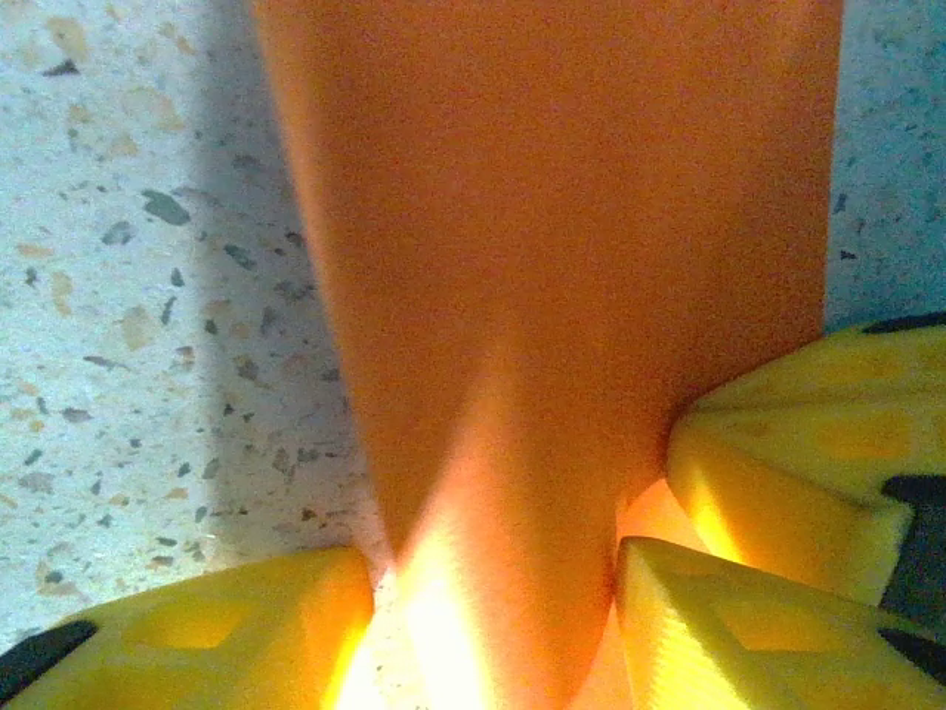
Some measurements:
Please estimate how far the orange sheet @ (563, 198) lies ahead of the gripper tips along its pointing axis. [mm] About 14 millimeters along the axis.
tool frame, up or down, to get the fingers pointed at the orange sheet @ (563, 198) It's up.
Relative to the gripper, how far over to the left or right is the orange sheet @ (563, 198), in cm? Best guess: 1.1 centimeters right.
